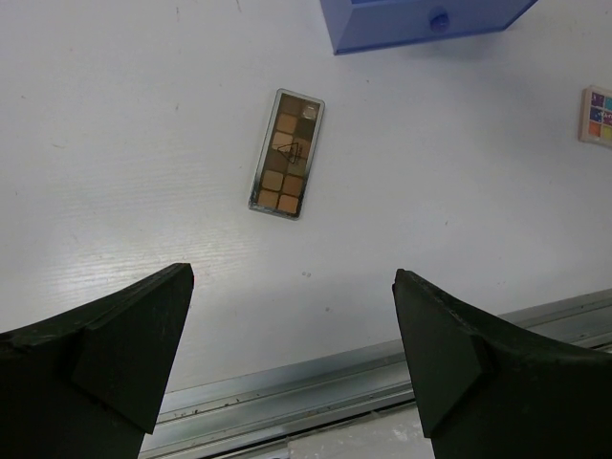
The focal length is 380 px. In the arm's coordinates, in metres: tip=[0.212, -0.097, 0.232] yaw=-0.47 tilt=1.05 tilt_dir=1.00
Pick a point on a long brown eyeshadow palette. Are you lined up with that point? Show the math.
Long brown eyeshadow palette: pixel (288, 152)
Where the gripper would land if lowered straight down: (258, 285)
Offset right in the picture ≈ 0.026 m
Offset up in the picture ≈ 0.135 m
Picture right, in the arm's axes = (cos(yaw), sin(yaw)) = (cos(-0.47), sin(-0.47)) = (0.892, -0.453)
Picture up, in the arm's axes = (-sin(yaw), cos(yaw)) = (0.453, 0.892)
Move = offset right · picture right + offset up · picture up = 0.026 · (0.892, -0.453) + 0.135 · (0.453, 0.892) = (0.084, 0.109) m
New position = tip + move = (0.212, -0.097) + (0.084, 0.109) = (0.296, 0.012) m
Length of the move = √(0.084² + 0.109²) = 0.138 m
Lined up (within 0.02 m)? 0.138 ≥ 0.02, so no
